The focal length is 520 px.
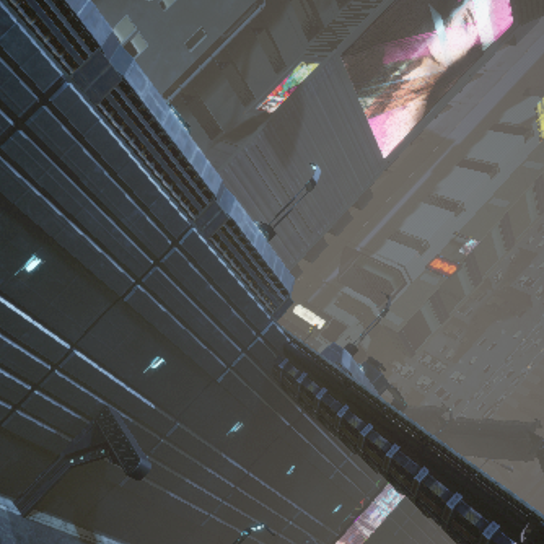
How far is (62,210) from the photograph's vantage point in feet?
53.6

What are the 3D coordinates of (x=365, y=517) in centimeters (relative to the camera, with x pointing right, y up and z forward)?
(638, -1684, 3386)

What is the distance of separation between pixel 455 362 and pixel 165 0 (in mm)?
62558

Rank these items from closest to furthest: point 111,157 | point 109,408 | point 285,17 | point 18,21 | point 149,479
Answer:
point 18,21 < point 111,157 < point 109,408 < point 149,479 < point 285,17

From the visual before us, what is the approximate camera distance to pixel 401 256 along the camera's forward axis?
58971 millimetres

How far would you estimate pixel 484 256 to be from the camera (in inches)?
2414

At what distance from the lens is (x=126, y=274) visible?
17993 millimetres

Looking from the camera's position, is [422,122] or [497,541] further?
[422,122]

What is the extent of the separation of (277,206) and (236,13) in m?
10.9

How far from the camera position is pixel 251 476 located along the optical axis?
2537 cm

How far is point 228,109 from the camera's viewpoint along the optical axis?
1335 inches

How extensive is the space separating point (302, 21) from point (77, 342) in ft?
87.3

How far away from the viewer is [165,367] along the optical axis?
20416 mm

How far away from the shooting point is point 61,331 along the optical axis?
1747 cm

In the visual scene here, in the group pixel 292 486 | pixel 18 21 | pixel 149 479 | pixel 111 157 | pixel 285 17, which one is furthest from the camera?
pixel 285 17

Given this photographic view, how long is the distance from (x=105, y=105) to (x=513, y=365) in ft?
230

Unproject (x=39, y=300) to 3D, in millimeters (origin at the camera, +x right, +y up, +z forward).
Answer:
(-7556, -1009, 16744)

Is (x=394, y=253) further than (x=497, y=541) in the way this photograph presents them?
Yes

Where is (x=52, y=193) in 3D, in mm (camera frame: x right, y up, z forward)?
(-6552, 2248, 15805)

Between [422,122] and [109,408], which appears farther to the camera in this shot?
[422,122]

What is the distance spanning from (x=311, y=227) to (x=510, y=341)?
144 feet

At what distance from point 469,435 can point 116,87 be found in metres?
37.9

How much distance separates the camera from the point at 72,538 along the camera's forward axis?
19189mm
